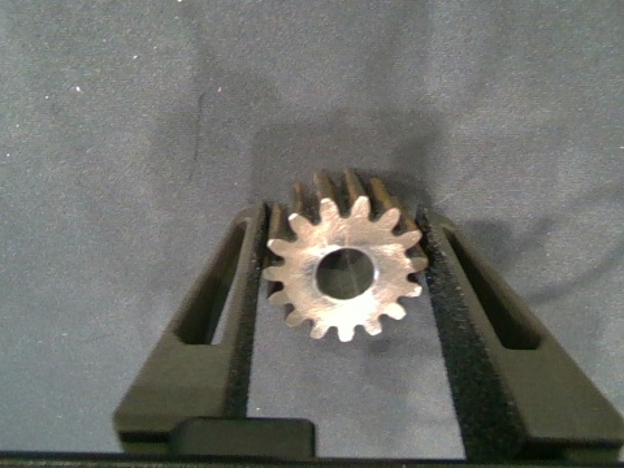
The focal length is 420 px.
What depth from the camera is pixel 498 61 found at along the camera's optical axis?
114 millimetres

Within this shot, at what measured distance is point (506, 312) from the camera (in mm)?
89

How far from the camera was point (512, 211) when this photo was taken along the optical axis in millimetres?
132

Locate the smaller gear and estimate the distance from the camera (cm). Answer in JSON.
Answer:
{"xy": [345, 276], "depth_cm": 12.0}

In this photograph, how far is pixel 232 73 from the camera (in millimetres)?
110

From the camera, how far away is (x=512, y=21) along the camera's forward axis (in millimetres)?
110

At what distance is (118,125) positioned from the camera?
114 mm

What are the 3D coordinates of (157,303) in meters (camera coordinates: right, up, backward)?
(-0.051, -0.023, -0.137)

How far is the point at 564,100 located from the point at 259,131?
8.7cm

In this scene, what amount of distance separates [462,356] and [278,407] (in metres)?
0.093

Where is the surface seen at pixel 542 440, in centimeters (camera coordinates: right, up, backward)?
(3.5, -3.1, -6.4)

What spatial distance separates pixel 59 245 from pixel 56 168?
0.024 metres

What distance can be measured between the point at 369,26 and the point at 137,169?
74mm

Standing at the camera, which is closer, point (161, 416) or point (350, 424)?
point (161, 416)

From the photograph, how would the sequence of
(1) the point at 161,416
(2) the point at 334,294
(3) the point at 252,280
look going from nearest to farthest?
(1) the point at 161,416, (3) the point at 252,280, (2) the point at 334,294

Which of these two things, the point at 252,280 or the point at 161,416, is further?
the point at 252,280

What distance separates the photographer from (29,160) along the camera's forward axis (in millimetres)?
116

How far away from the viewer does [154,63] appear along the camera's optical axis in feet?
0.355
